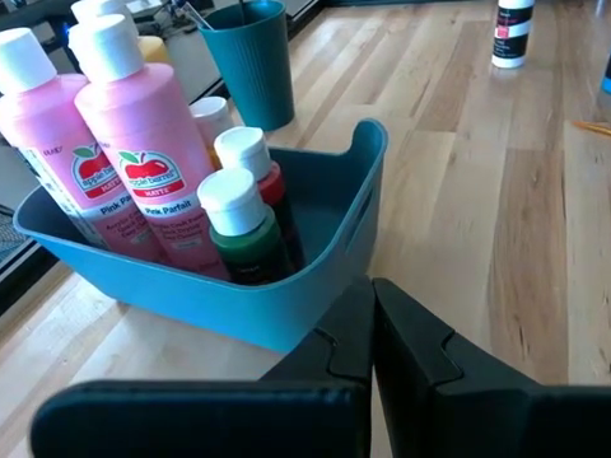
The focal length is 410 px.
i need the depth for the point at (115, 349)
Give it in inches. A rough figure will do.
approx. 10 in
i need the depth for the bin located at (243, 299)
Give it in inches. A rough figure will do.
approx. 7 in
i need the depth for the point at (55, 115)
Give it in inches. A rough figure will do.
approx. 8 in
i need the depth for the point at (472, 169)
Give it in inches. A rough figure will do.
approx. 13 in
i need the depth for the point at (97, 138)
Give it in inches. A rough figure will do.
approx. 8 in
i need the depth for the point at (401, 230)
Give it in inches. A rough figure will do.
approx. 11 in
